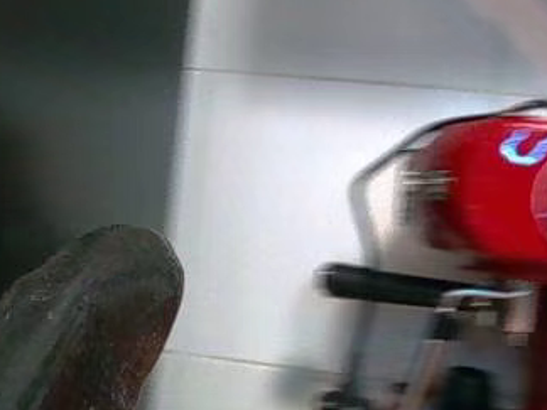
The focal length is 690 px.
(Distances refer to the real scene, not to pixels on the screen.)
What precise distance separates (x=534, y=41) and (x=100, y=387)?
0.629 meters

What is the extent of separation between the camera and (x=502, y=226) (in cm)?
43.1

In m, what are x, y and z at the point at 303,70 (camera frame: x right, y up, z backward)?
(0.029, 0.130, -0.659)

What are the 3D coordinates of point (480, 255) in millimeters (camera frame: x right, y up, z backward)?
(136, -33, -441)

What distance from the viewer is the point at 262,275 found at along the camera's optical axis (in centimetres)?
65.6

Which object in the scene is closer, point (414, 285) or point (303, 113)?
point (414, 285)

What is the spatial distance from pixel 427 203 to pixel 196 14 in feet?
1.101

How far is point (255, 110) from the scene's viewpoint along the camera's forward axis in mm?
665

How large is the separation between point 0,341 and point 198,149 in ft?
2.003

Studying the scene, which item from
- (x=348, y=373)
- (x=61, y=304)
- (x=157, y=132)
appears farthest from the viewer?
(x=157, y=132)

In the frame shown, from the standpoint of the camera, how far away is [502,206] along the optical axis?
432mm

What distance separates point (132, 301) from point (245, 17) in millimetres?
618

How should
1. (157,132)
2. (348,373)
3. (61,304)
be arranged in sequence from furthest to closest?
(157,132), (348,373), (61,304)

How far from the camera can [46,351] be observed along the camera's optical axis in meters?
0.067

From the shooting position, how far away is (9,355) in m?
0.067

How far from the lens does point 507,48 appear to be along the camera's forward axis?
62.5cm

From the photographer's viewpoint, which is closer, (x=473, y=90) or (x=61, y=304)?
(x=61, y=304)

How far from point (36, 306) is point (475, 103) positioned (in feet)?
1.979

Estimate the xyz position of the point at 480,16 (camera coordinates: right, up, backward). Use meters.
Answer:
(0.195, 0.179, -0.631)

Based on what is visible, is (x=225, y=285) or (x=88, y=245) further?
(x=225, y=285)

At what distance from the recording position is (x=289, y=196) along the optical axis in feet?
2.145

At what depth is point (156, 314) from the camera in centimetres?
9.2

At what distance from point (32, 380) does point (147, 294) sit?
25mm
